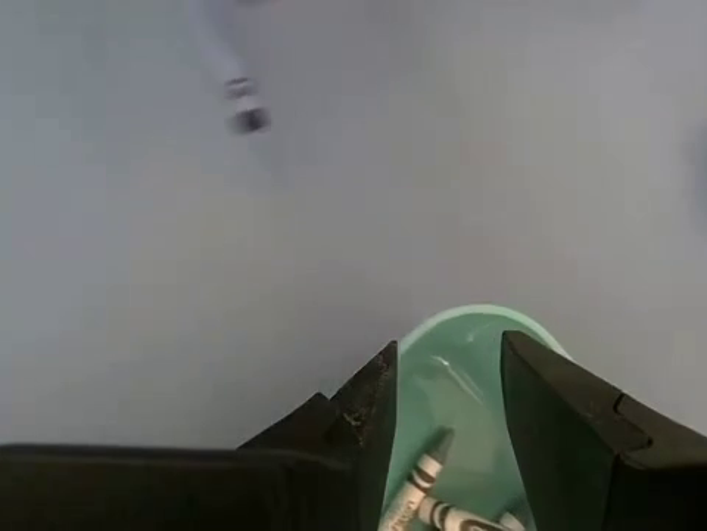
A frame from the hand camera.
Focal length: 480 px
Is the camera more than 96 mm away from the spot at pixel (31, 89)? Yes.
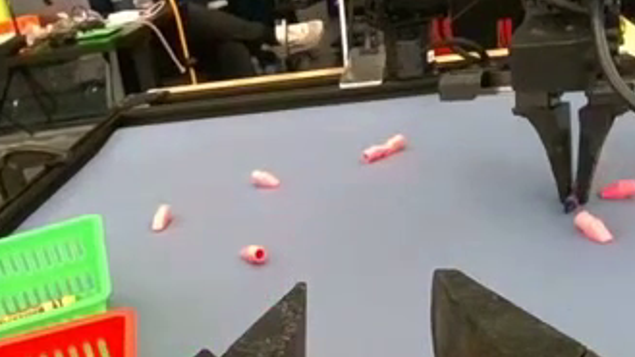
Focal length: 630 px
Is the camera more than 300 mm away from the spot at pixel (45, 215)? Yes.
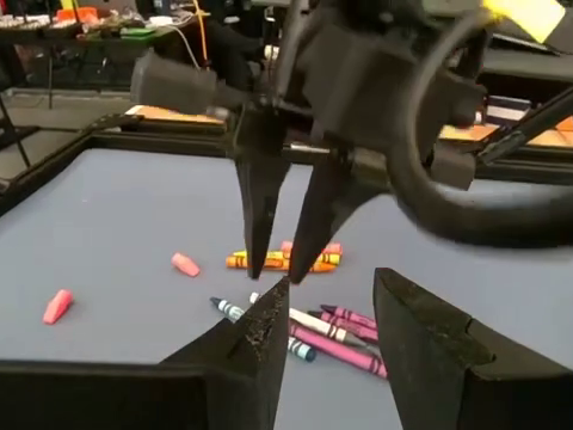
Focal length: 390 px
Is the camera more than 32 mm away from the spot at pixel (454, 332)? Yes.
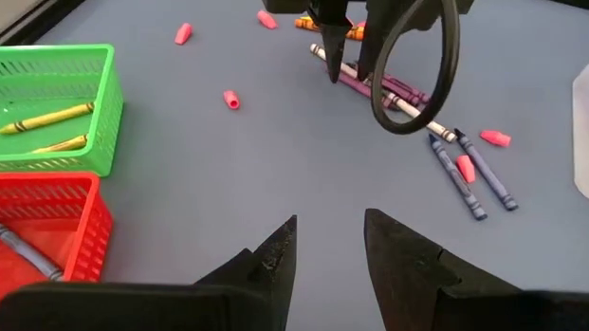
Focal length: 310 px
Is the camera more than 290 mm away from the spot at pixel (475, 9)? Yes.
